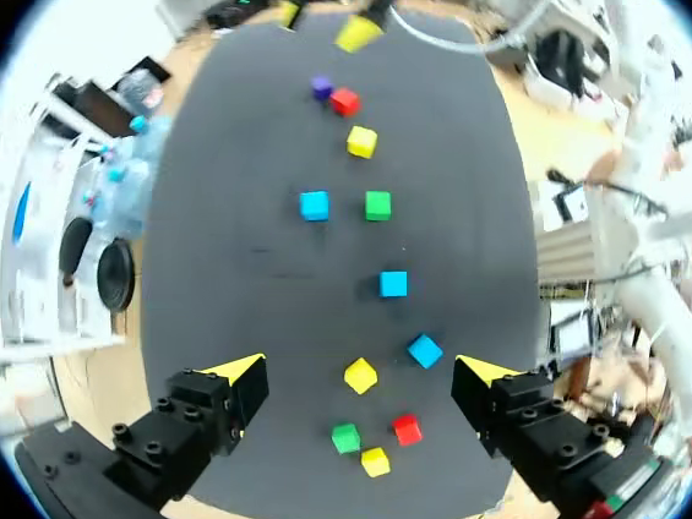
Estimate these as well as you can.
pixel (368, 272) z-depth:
0.340 m
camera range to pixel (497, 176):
0.348 m
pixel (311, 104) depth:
0.384 m
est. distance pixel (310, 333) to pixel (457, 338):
0.202 m
